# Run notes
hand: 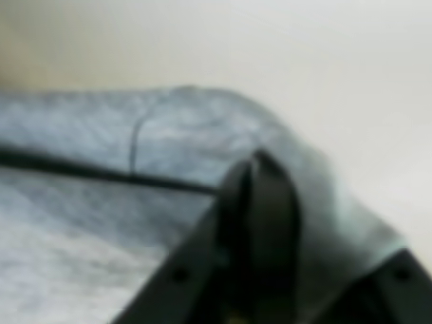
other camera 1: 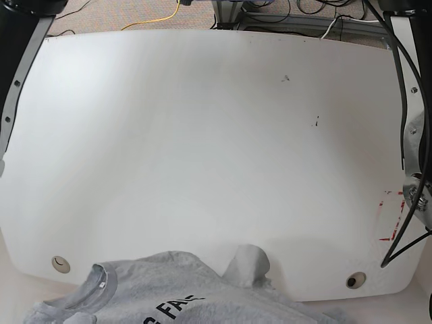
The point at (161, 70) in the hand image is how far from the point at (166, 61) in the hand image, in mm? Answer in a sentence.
The estimated distance from the point at (161, 70) in the hand image to the point at (166, 61) in the hand image is 15 millimetres.
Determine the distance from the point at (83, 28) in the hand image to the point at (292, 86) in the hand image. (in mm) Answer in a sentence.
The real-world distance between the point at (83, 28) in the hand image and the point at (292, 86) in the hand image is approximately 250 millimetres.
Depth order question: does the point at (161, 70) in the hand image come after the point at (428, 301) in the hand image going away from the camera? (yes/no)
yes
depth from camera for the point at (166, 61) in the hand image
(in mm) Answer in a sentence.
Relative to the camera, the point at (166, 61) in the hand image sits at a depth of 610 millimetres.
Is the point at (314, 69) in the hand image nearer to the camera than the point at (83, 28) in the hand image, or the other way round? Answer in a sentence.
Comparing the point at (83, 28) in the hand image with the point at (314, 69) in the hand image, the nearer to the camera is the point at (314, 69) in the hand image.
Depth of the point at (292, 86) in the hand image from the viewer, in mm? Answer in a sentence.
The point at (292, 86) in the hand image is at a depth of 556 millimetres.
